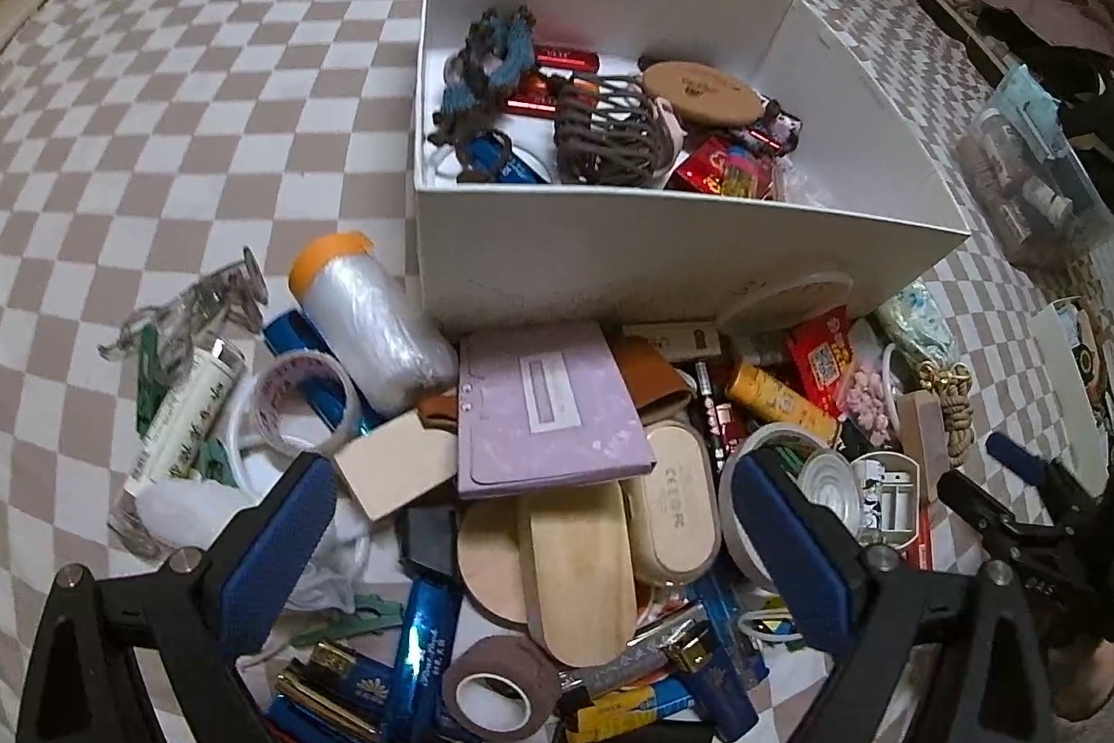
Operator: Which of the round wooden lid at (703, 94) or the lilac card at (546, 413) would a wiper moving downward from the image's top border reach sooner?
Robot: the round wooden lid
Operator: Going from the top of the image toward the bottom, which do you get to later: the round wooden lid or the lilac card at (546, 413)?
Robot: the lilac card
